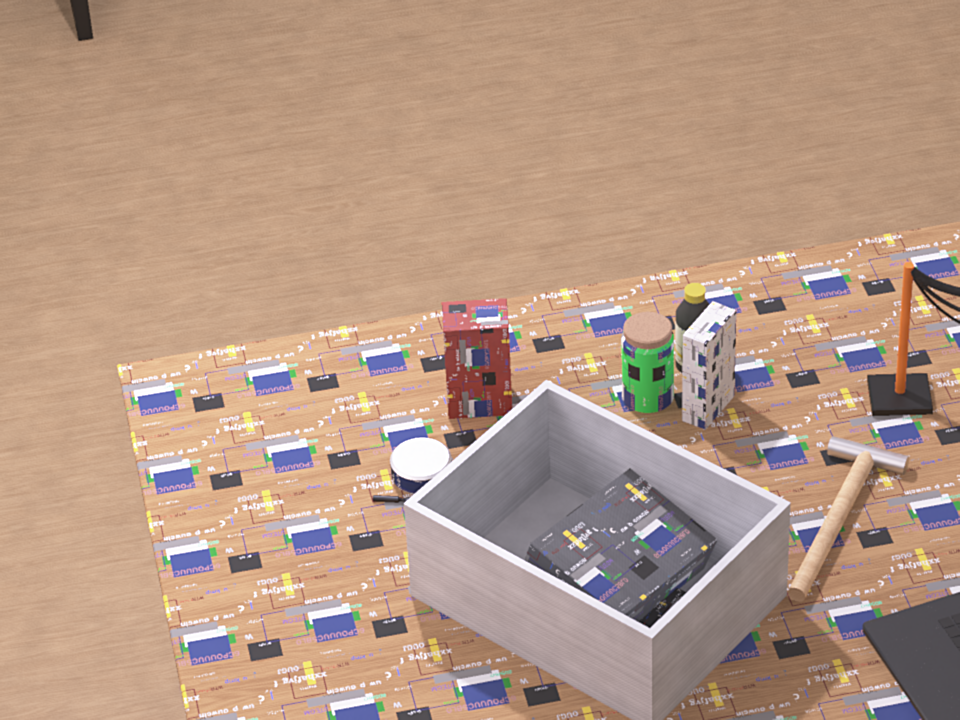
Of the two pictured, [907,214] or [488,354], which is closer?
[488,354]

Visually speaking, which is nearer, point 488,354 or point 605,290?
point 488,354

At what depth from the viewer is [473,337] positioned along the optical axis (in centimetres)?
427.3

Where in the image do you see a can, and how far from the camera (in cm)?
[418, 463], 425.4 cm

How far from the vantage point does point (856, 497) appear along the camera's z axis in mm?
4202

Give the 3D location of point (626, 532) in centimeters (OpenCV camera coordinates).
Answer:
(19.2, 22.7, 405.0)

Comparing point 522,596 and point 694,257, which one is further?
point 694,257

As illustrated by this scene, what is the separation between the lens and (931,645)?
13.097ft

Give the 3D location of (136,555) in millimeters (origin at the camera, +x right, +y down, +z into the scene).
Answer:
(-588, 334, 5274)

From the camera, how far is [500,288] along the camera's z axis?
227.27 inches

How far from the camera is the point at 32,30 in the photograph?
21.207 feet

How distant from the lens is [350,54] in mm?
6356

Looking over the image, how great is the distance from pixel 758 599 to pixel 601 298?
700 mm

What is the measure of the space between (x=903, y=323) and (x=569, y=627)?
71.1 centimetres

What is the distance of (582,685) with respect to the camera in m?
3.962

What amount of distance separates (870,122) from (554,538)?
2319 mm

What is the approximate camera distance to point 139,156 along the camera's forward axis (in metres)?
6.122

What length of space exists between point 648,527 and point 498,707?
320 mm
